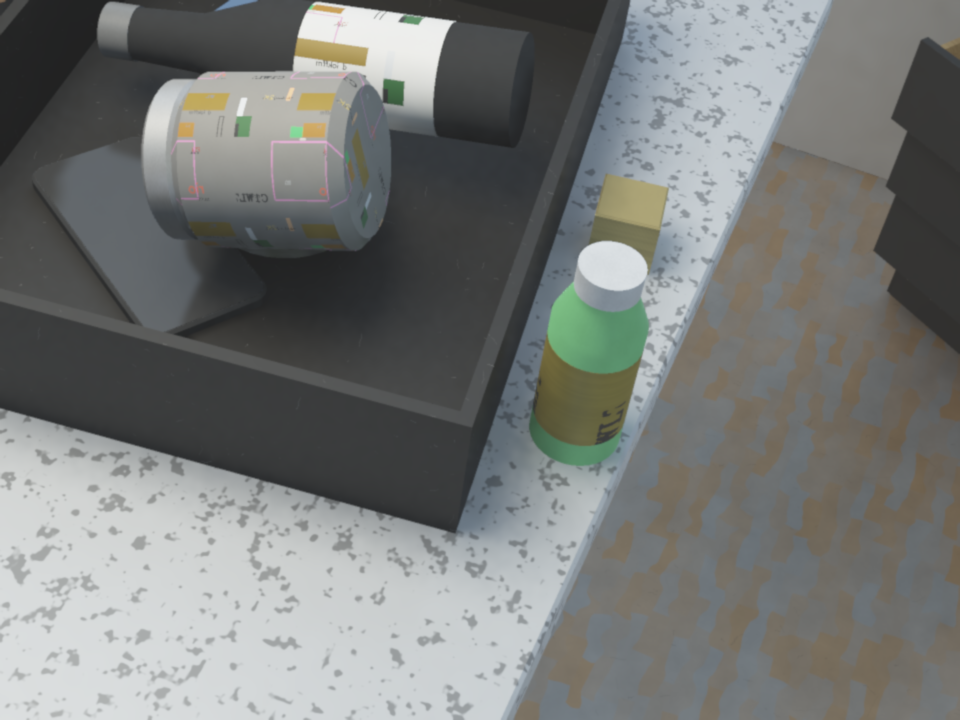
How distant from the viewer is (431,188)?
2.768ft

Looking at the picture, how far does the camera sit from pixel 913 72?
1.78 meters

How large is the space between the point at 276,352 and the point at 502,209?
0.16 meters

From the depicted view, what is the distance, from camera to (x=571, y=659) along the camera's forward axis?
1747 millimetres

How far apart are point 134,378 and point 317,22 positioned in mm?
229

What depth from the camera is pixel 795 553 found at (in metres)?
1.88

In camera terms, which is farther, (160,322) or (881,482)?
(881,482)

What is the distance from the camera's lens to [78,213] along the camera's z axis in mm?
790

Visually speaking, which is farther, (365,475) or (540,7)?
(540,7)

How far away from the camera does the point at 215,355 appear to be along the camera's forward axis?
65.0 centimetres

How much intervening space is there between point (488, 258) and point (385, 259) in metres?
0.05

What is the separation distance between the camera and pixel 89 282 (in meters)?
0.77

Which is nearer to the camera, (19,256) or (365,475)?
(365,475)

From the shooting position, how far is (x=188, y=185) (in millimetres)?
696

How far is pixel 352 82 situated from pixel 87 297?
0.18m

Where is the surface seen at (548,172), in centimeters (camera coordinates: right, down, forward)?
(3.3, -9.2, 75.2)

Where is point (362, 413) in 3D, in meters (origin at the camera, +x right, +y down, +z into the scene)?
(-0.050, 0.023, 0.650)
